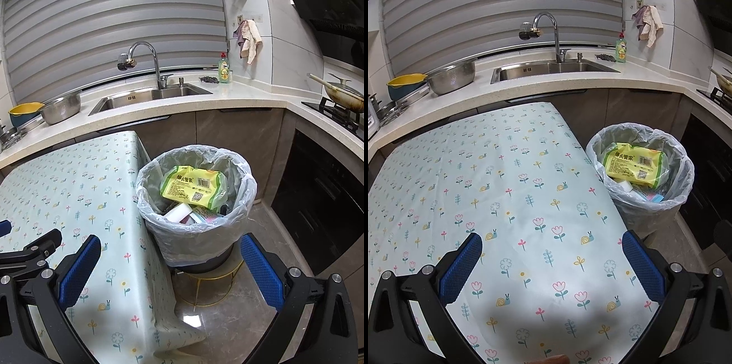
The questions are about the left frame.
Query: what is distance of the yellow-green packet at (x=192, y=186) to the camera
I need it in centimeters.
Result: Estimated at 41.6 centimeters.
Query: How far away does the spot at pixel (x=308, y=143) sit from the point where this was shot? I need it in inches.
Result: Depth: 26.5 inches.
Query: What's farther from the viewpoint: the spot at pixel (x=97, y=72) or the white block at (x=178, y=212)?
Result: The spot at pixel (x=97, y=72), it's more distant.
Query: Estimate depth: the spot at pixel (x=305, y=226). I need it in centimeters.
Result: That's 77.8 centimeters.
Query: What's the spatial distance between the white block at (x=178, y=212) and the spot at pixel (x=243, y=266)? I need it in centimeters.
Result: It's about 73.3 centimeters.
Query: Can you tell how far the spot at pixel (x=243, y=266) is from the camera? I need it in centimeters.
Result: 89.1 centimeters.
